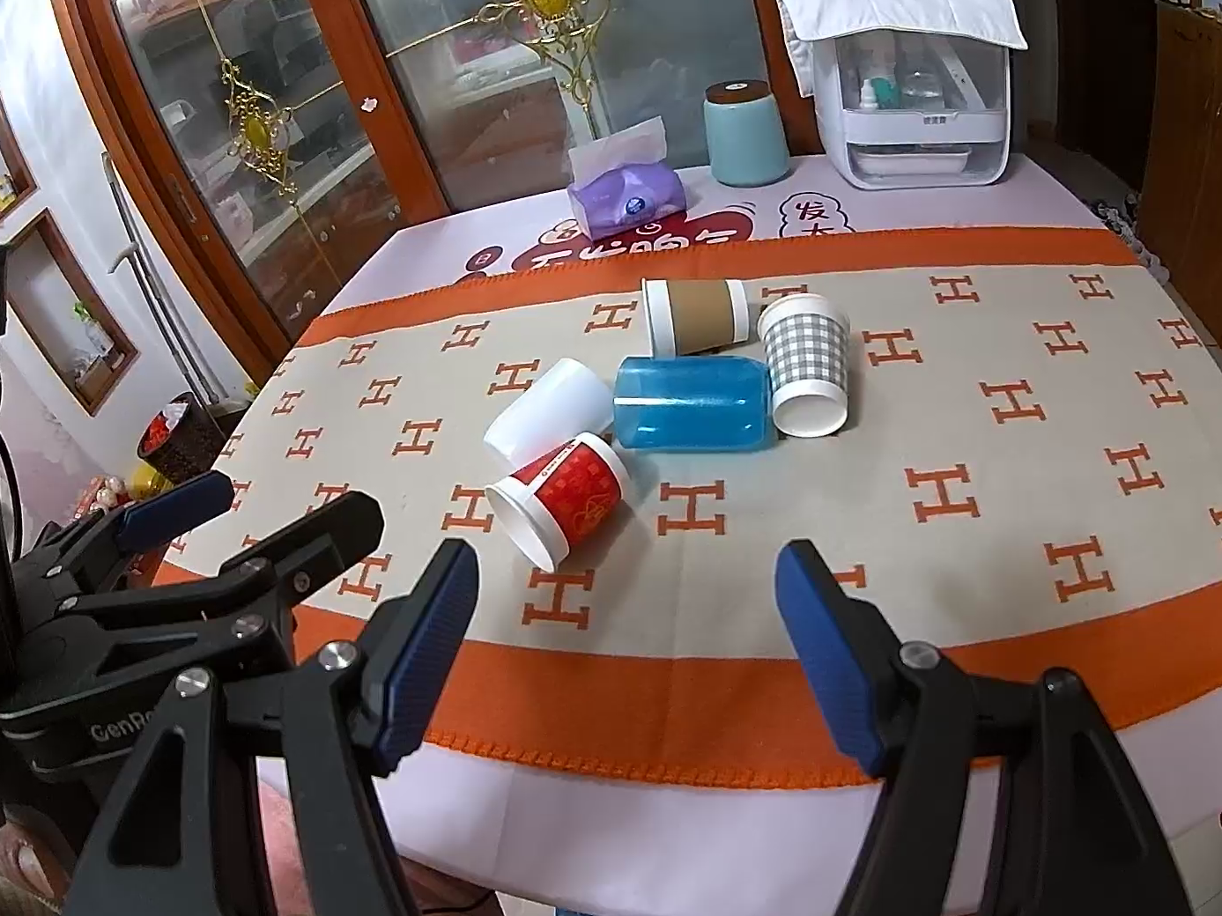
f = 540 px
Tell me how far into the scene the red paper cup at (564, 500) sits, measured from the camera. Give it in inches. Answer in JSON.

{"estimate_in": 12.8}

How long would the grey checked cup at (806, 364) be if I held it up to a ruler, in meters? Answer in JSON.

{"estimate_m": 0.106}

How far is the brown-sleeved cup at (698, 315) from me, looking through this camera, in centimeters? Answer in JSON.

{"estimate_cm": 43.0}

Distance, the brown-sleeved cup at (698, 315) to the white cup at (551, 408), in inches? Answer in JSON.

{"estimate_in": 5.5}

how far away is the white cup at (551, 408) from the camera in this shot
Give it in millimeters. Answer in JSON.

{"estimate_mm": 390}

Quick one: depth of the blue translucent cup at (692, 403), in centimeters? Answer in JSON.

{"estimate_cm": 36.2}

